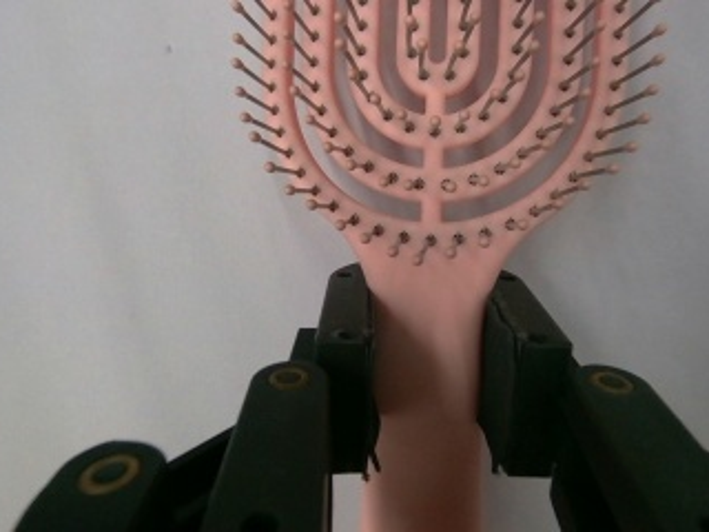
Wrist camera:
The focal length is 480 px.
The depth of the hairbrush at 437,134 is 0.071 meters.
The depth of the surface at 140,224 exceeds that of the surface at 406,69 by 0.044 meters.
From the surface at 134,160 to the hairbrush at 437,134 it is 0.079 meters.
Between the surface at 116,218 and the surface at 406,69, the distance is 0.082 meters.
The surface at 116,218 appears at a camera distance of 0.118 meters.
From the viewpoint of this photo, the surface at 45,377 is 0.125 meters away.
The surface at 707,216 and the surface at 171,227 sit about 0.118 meters from each other.
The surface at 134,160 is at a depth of 0.117 meters.
